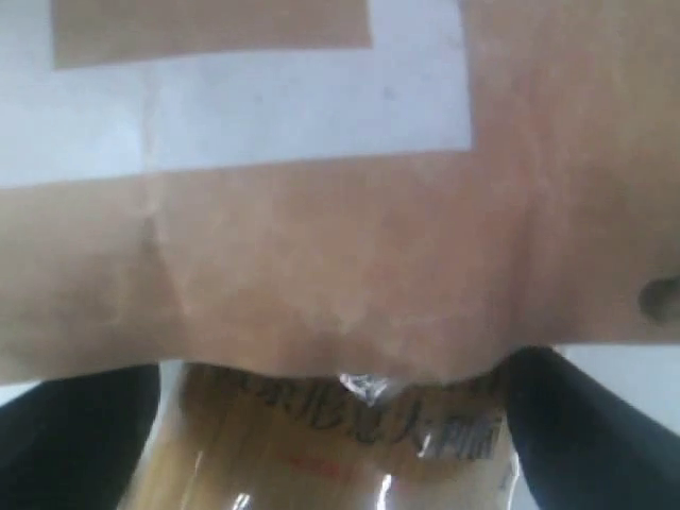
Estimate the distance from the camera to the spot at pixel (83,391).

8.8 centimetres.

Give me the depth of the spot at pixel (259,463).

10.2 centimetres.

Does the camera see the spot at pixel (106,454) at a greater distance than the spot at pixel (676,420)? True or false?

False.

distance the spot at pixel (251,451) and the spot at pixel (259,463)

0.3 centimetres.

